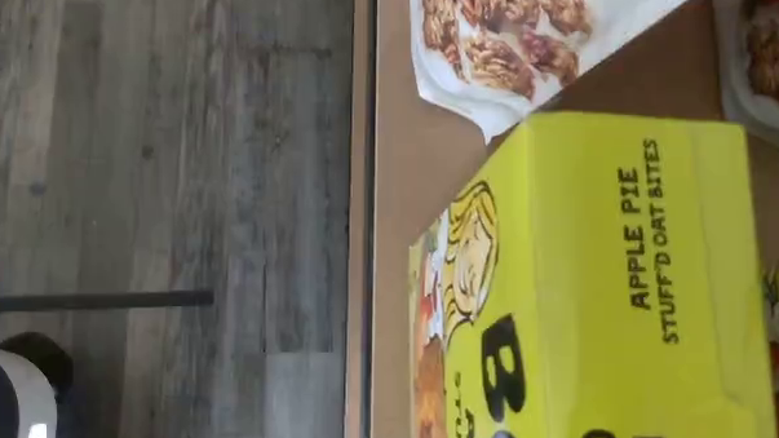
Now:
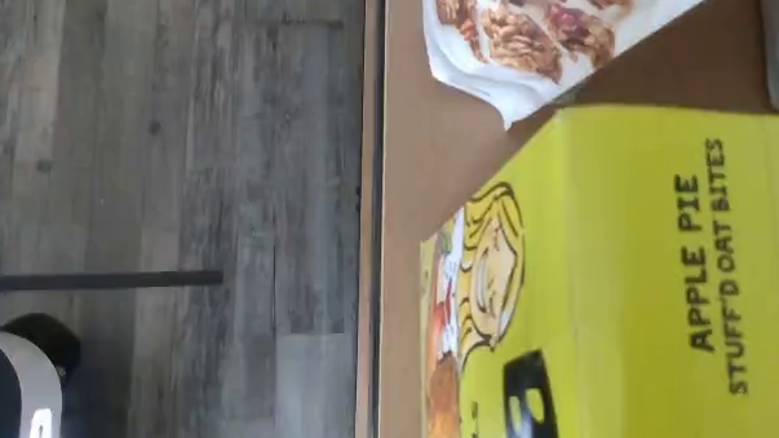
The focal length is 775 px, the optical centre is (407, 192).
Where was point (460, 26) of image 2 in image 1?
[444, 50]
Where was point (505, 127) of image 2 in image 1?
[486, 141]
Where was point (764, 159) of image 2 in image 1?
[691, 155]
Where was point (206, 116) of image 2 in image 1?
[197, 141]
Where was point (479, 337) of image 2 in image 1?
[461, 316]
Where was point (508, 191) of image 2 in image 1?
[485, 188]
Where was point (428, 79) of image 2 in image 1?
[415, 100]
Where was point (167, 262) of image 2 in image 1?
[158, 283]
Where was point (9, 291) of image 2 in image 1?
[2, 312]
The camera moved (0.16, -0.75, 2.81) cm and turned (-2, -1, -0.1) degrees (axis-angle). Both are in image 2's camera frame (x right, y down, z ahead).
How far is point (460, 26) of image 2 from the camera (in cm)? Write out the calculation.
In image 1: (444, 50)
Lens distortion: small
Corrected for the turn = (444, 50) rotated by (2, 1, 0.1) degrees = (458, 22)
Parallax in y = 22 - 26 = -4 px, too small to triangulate
Depth ≈ 25.7 cm
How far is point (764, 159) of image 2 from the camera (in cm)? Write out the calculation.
In image 1: (691, 155)
Lens distortion: small
Corrected for the turn = (691, 155) rotated by (2, 1, 0.1) degrees = (707, 128)
Parallax in x = 707 - 764 = -57 px
Pixels from centre = 707 - 407 = 300 px
Depth = (focal length * move right - pixels from centre * move ahead) / parallax = (775 * 0.16 - 300 * 2.81) / (-57) = (124 - 843) / (-57) = -719 / (-57) = 12.6 cm
